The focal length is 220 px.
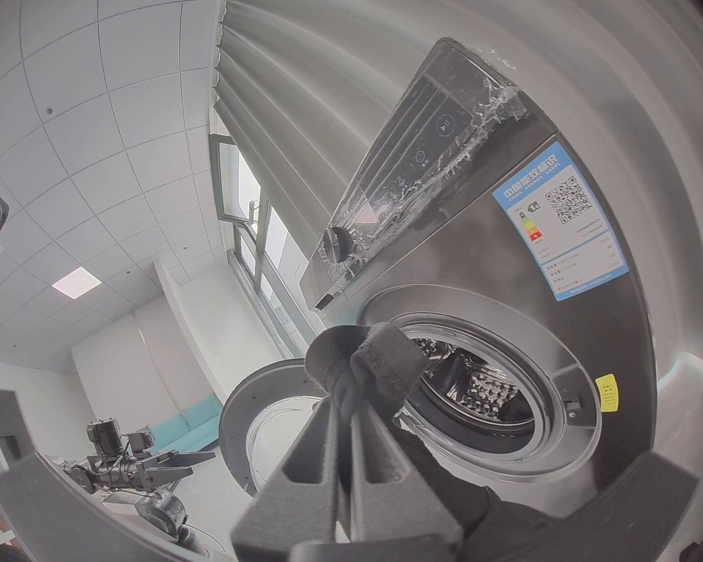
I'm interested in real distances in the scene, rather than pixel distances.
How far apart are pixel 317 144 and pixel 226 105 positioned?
119.4cm

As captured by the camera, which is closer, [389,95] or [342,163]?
[389,95]

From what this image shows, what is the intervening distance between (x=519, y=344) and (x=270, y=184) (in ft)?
4.879

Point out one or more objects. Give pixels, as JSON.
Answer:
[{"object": "garment", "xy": [370, 363]}]

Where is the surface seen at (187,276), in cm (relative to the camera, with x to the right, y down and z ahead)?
(-298.9, -7.3, 346.2)

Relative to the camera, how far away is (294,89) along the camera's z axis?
80.0cm

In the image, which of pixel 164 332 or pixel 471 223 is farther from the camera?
pixel 164 332

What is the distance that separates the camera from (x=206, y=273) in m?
3.715

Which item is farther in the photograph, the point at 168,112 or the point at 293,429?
the point at 168,112

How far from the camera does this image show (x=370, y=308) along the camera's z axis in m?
0.389

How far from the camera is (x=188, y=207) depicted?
232.5cm

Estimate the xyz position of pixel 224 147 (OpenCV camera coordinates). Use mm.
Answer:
(-1292, -1363, 1847)

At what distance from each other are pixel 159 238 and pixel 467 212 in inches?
137.30

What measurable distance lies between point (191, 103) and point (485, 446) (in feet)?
8.898

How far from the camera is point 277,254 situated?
8.566 ft

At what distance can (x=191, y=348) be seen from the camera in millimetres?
2567

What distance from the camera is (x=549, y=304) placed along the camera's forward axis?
0.512 feet

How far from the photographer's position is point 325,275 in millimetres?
429
